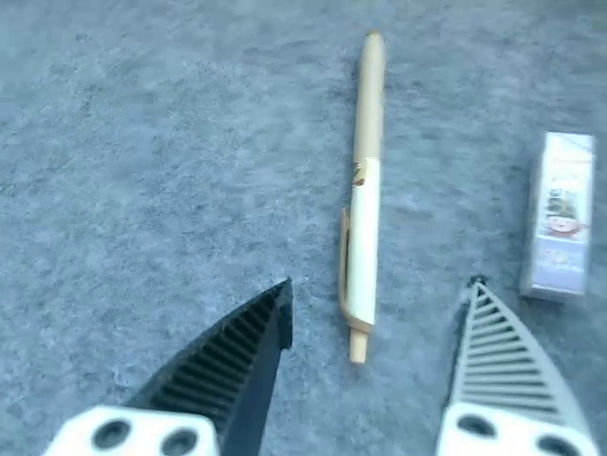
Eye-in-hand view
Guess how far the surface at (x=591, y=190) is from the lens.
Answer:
166 mm
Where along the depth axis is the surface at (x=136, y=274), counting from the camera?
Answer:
182 mm
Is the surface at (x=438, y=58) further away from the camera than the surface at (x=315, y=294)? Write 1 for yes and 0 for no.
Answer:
1
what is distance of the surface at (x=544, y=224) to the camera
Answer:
149 mm
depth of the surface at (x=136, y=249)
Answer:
186 mm
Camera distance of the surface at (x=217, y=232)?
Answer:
183 mm
